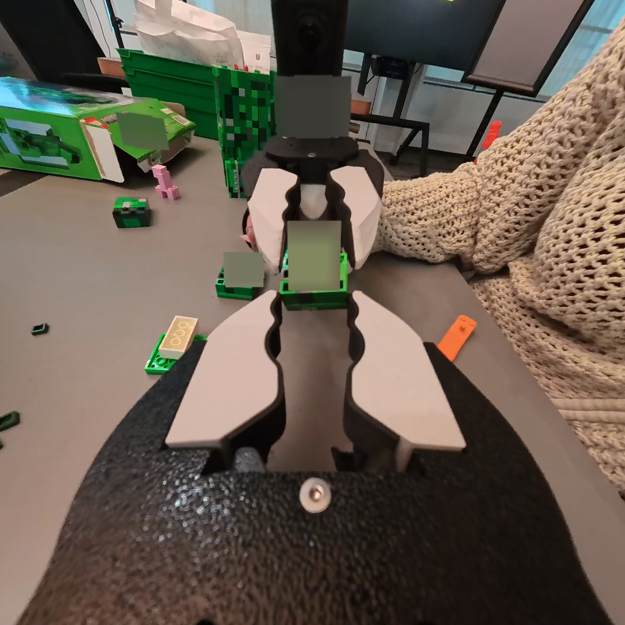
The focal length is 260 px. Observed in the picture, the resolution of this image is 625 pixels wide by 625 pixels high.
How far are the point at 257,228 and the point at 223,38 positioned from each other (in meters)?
0.56

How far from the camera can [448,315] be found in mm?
261

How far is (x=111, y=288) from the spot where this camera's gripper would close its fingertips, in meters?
0.20

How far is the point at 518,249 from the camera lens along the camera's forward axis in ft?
0.90

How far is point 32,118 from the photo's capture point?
32.8 cm

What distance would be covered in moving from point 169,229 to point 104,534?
328mm

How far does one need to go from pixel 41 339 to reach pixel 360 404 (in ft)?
0.77

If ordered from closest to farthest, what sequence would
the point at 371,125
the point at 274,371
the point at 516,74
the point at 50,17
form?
1. the point at 274,371
2. the point at 516,74
3. the point at 50,17
4. the point at 371,125

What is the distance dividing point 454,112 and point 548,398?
14.109 ft

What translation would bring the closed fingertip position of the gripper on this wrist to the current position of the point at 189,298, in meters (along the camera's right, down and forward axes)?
(-0.111, -0.004, 0.091)

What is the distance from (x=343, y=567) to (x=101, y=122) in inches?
20.17

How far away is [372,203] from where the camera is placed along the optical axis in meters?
0.15

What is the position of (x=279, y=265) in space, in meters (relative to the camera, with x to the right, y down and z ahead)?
(-0.017, -0.024, 0.136)

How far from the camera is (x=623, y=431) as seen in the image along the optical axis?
16.1 cm

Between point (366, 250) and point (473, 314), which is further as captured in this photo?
point (473, 314)

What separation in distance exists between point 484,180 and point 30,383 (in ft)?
1.40

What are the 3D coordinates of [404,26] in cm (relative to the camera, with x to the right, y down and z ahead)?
(73.0, -226.2, 207.5)

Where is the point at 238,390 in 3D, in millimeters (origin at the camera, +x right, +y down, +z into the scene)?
(-21, 22, 75)

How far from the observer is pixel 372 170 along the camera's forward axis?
0.18m

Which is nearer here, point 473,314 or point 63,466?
point 63,466

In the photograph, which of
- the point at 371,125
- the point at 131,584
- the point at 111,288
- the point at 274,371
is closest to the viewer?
the point at 131,584

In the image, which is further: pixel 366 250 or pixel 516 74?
pixel 516 74

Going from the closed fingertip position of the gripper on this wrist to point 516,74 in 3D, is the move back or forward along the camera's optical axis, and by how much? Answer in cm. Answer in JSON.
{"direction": "forward", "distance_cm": 66.1}

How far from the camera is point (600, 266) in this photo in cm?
16.8

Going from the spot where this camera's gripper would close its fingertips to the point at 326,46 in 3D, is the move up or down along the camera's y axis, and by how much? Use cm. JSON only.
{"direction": "up", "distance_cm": 15.8}

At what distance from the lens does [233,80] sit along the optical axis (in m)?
0.32

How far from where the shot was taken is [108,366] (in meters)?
0.18
